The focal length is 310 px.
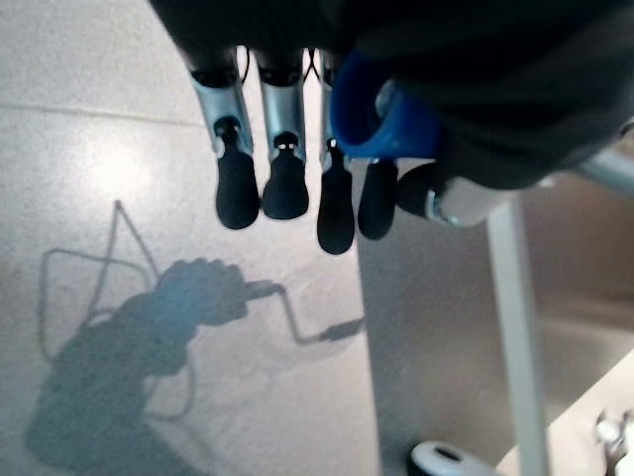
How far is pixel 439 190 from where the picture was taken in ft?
0.298

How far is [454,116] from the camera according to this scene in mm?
63

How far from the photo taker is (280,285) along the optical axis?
419mm

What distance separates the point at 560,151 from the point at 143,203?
381 millimetres

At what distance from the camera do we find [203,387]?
1.183ft

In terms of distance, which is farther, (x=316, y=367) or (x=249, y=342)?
(x=316, y=367)

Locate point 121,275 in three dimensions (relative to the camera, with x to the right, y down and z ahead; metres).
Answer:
(-0.216, 0.026, 0.332)

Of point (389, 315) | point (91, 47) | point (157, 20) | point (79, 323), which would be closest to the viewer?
point (79, 323)

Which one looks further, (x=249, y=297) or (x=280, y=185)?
(x=249, y=297)

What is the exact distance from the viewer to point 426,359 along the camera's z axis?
525mm

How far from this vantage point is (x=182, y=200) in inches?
14.56

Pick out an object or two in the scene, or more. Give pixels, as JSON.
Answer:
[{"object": "pale upright post", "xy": [514, 328]}, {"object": "blue sleeve", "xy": [375, 123]}]

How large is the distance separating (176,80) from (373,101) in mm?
393

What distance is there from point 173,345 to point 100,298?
0.290 ft

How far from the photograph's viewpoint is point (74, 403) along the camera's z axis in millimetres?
302

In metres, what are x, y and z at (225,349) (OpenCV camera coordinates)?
(-0.119, 0.120, 0.376)

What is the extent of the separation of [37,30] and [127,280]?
273 millimetres

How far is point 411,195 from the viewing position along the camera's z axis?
0.350 feet
